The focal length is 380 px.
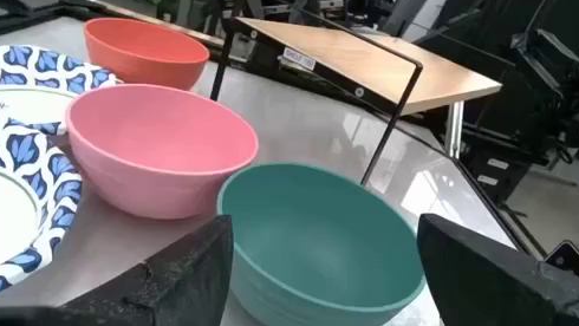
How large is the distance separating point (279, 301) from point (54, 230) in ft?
0.490

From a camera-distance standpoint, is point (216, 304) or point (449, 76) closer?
point (216, 304)

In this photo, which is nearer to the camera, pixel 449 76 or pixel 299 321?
pixel 299 321

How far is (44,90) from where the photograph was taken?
0.456m

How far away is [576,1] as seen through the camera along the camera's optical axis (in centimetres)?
240.5

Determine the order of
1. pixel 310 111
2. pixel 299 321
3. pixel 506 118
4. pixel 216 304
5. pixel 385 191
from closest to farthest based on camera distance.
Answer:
pixel 216 304
pixel 299 321
pixel 385 191
pixel 310 111
pixel 506 118

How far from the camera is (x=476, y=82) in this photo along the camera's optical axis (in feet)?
1.797

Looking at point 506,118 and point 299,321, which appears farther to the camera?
point 506,118

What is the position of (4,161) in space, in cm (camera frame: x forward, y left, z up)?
(30.6, 22.9, 0.1)

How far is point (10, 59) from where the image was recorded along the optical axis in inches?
17.51

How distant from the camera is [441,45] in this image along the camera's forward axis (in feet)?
2.424

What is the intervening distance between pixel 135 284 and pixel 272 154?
17.21 inches

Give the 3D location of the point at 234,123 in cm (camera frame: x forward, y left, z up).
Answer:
(38.1, 5.4, 3.9)

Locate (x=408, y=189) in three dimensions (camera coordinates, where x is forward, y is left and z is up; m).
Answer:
(0.545, -0.170, -0.038)

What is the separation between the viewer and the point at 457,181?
2.071 ft

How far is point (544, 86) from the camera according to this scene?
2.587 ft

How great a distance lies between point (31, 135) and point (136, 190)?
0.104 metres

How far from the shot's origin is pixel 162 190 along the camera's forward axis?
11.26 inches

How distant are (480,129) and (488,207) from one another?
38.4 cm

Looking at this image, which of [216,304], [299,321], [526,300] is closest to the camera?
[526,300]

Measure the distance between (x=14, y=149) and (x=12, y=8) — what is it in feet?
1.397

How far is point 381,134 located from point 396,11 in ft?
7.330

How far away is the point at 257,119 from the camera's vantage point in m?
0.578
